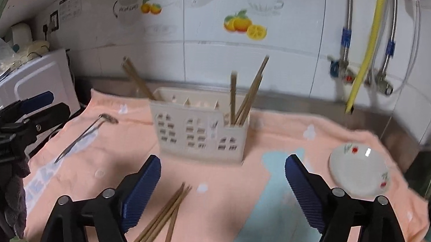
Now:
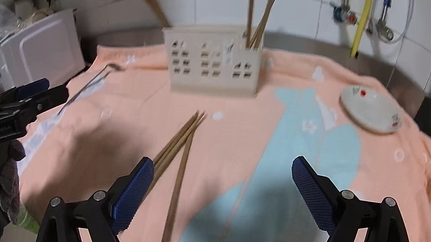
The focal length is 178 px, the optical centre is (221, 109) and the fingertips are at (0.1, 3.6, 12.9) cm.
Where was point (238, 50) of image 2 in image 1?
[222, 127]
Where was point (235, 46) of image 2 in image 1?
[220, 124]
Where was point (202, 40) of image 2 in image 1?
[187, 116]
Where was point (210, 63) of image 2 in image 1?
[196, 137]
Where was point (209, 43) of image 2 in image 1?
[194, 119]
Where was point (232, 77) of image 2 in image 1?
[217, 149]
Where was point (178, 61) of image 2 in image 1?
[165, 131]
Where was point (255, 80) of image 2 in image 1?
[241, 149]
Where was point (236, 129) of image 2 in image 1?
[219, 203]
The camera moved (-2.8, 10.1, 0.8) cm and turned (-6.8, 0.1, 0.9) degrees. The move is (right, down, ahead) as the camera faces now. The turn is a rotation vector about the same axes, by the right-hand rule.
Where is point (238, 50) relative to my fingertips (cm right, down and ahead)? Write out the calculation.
Match in image 1: (222, 127)
Lens distortion: small
Without the rotation = (222, 127) rotated by (6.8, -0.1, -0.9) degrees = (222, 106)
Parallax in y = 106 - 50 = 56 px
Pixels from centre = 106 - 109 = -3 px
Depth = (focal length * move down - pixels from centre * move ahead) / parallax = (178 * 10.1 - (-3) * 0.8) / 56 = (1797.8 - (-2.4)) / 56 = 1800.2 / 56 = 32.1 cm
Right of the camera: about 3.1 cm
Down from the camera: about -11.1 cm
Offset = (right, down, depth) - fingertips = (3.1, -11.1, 32.1) - (0.1, 3.6, 12.9) = (3.0, -14.7, 19.2) cm
If I closed now, would that point be between the fingertips? no
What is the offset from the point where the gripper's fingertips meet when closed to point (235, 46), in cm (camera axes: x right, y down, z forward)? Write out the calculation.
Match in image 1: (220, 124)
Lens distortion: small
Without the rotation = (220, 124) rotated by (6.8, -0.1, -0.9) degrees = (220, 103)
Parallax in y = 103 - 46 = 57 px
Pixels from centre = 103 - 109 = -6 px
Depth = (focal length * move down - pixels from centre * move ahead) / parallax = (178 * 10.1 - (-6) * 0.8) / 57 = (1797.8 - (-4.8)) / 57 = 1802.6 / 57 = 31.6 cm
Right of the camera: about 2.7 cm
Down from the camera: about -11.7 cm
Offset = (right, down, depth) - fingertips = (2.7, -11.7, 31.6) - (0.1, 3.6, 12.9) = (2.6, -15.3, 18.7) cm
If I closed now, would that point be between the fingertips? no
